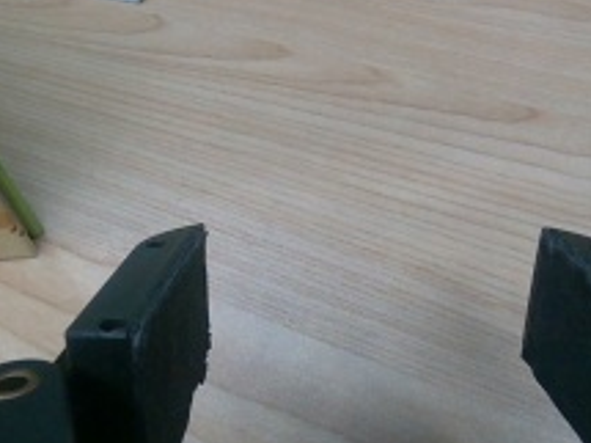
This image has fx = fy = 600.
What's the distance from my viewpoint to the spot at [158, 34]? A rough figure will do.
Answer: It's 22 cm away.
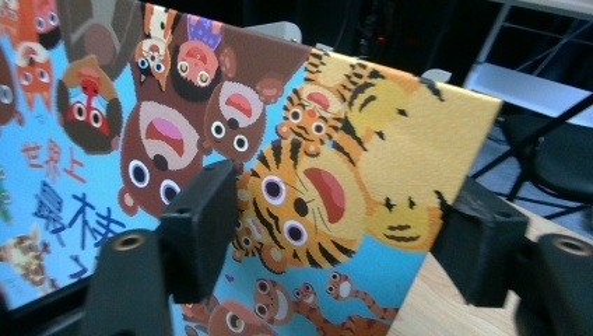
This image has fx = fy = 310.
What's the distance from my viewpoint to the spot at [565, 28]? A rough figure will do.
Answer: It's 145 cm away.
